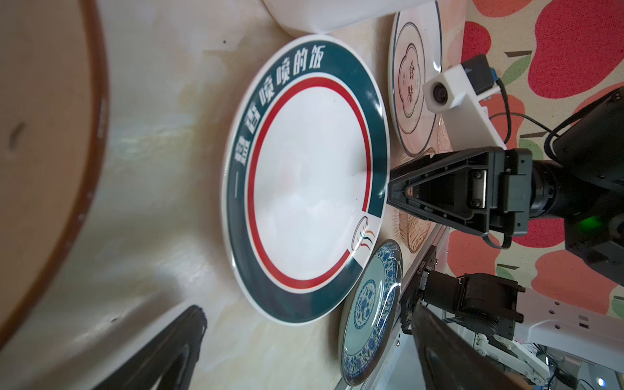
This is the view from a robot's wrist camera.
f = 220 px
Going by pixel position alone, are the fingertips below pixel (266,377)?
no

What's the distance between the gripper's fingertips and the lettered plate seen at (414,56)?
307 millimetres

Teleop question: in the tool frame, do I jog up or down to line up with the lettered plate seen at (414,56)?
up

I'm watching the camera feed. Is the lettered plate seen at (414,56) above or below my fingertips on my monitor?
above

